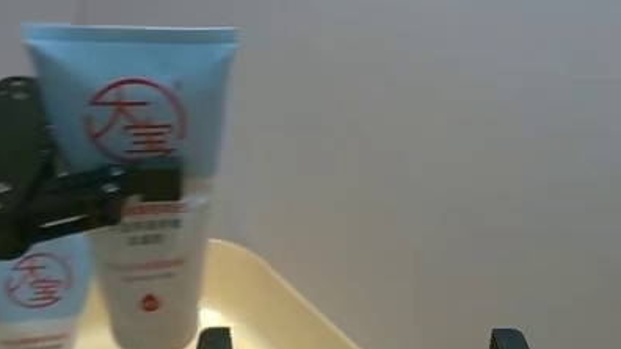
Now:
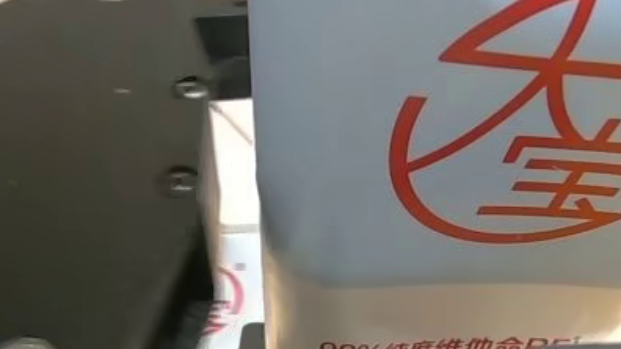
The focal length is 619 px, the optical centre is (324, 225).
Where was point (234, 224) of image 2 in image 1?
hidden
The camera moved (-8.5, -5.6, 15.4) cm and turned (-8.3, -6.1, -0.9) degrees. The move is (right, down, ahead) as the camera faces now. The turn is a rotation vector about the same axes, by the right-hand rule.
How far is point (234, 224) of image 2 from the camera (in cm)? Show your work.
In image 1: hidden, so can't triangulate
Depth ≈ 23.8 cm
